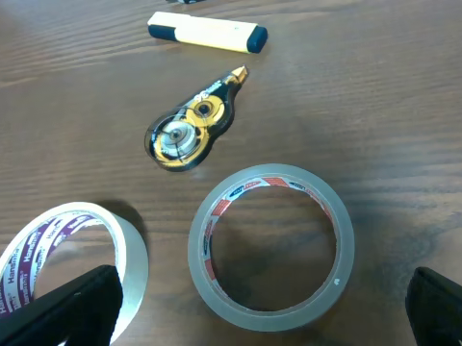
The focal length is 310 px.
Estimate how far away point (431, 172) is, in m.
0.183
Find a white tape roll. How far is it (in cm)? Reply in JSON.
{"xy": [76, 215], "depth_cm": 20.4}
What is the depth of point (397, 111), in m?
0.207
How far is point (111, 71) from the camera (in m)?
0.293
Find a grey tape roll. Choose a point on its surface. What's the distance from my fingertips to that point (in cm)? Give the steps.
Where the fingertips would meet: pixel (258, 284), depth ≈ 9.5 cm
Grey tape roll: pixel (272, 174), depth ≈ 19.3 cm
Forward = object depth - fingertip depth = 19.3 - 9.5 = 9.8 cm
Right of the fingertips ≈ 0.8 cm
Down from the fingertips ≈ -3.3 cm
Total distance = sqrt(forward^2 + right^2 + down^2) = sqrt(9.8^2 + 0.8^2 + (-3.3)^2) = 10.4 cm
